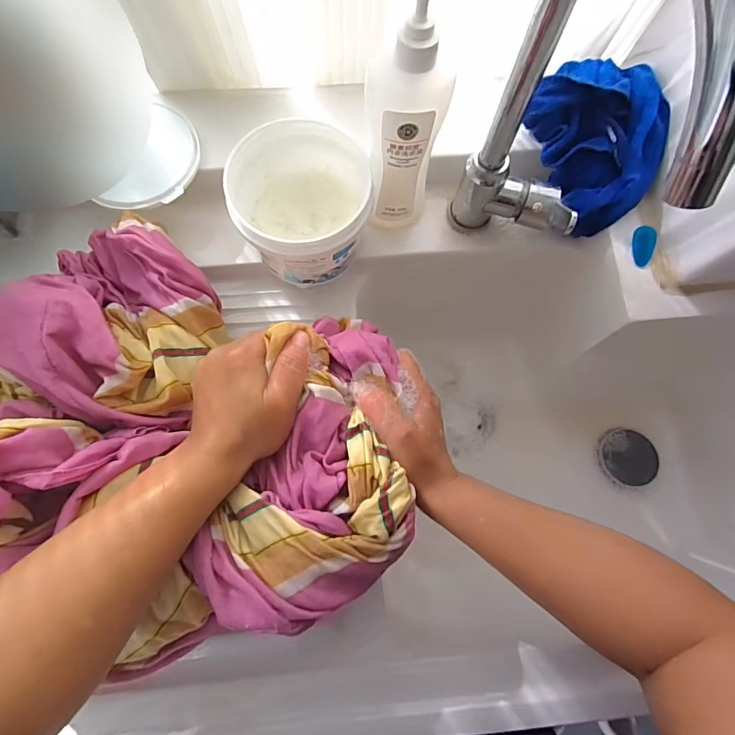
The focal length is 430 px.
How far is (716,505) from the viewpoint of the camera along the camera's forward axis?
20.77 inches

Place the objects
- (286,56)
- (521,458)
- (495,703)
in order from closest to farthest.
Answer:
(495,703)
(286,56)
(521,458)

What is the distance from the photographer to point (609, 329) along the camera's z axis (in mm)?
437

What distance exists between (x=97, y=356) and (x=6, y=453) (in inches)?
3.22

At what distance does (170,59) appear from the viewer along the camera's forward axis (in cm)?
40.9

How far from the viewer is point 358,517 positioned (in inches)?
10.84

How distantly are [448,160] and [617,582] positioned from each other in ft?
1.311

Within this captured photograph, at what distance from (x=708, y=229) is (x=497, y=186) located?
0.605ft

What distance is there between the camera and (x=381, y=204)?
1.410 feet

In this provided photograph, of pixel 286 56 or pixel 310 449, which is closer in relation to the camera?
pixel 310 449

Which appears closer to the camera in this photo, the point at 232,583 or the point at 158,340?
the point at 232,583

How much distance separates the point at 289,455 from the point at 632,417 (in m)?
0.549

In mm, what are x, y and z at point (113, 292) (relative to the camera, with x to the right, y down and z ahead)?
(-230, -68, 392)

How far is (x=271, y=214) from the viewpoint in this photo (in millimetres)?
434

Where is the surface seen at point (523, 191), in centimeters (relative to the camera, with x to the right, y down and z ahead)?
(14.9, -16.8, 41.2)

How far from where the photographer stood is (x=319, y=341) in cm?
32.2

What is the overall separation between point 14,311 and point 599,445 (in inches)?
25.51

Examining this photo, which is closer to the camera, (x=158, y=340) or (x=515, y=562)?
(x=515, y=562)

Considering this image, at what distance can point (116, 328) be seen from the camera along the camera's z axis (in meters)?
0.362

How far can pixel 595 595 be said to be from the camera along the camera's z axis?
0.271 metres

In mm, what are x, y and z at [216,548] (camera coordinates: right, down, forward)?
(-101, 120, 287)

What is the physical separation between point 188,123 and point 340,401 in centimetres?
33.9

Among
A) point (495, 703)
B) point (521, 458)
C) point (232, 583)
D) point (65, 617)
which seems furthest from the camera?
point (521, 458)
